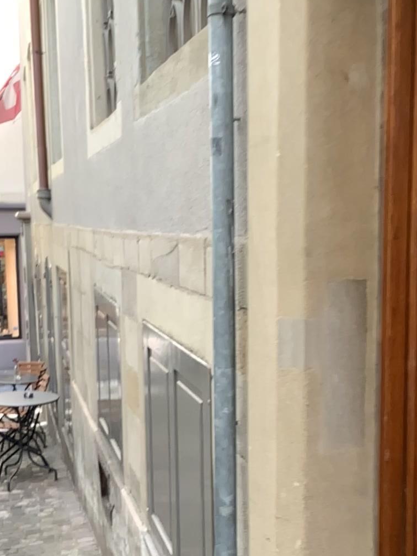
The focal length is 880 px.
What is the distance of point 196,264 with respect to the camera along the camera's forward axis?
95.0 inches

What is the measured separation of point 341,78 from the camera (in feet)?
5.62

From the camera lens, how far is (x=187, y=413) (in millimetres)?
2614

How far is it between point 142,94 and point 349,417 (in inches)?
76.7

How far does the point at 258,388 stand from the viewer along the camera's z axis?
6.05 ft

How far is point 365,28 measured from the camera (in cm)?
172

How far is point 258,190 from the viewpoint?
1.82 m

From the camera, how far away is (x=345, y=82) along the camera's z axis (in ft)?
5.63

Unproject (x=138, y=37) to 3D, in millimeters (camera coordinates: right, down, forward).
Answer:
(-271, -932, 3520)

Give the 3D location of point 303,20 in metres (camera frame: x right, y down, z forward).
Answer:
(0.18, -0.48, 1.69)

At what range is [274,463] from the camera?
5.81ft

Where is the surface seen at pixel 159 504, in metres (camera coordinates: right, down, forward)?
(-0.18, 0.81, 3.12)

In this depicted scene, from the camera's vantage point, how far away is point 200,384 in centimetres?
241
